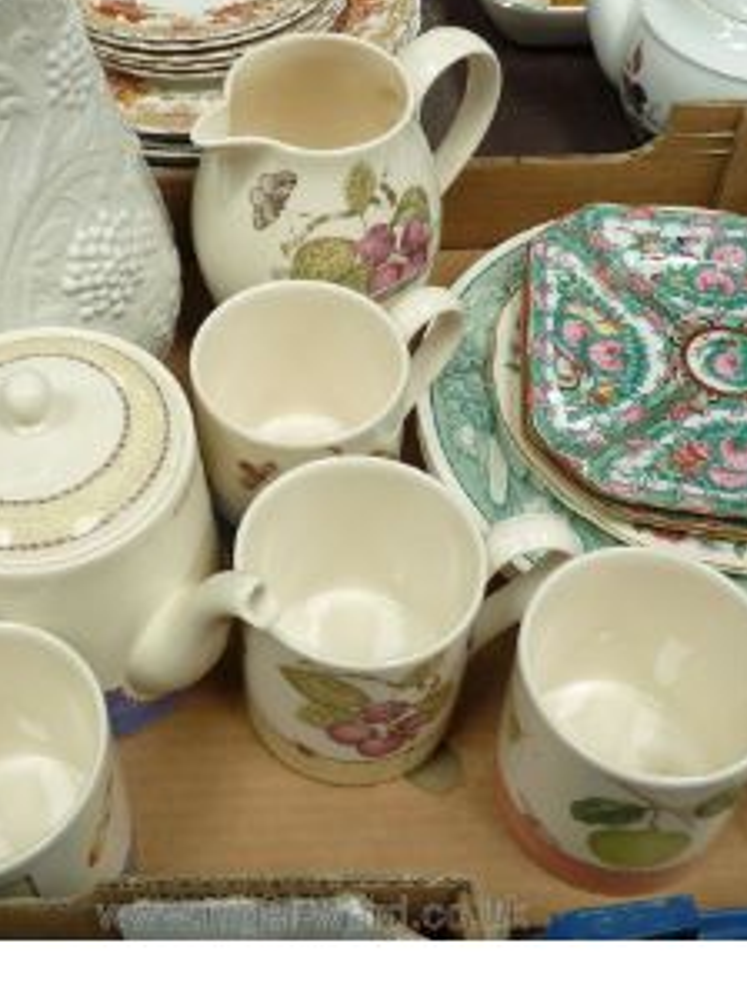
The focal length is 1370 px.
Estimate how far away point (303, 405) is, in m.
0.63
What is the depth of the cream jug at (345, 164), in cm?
65.3
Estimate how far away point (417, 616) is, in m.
0.56
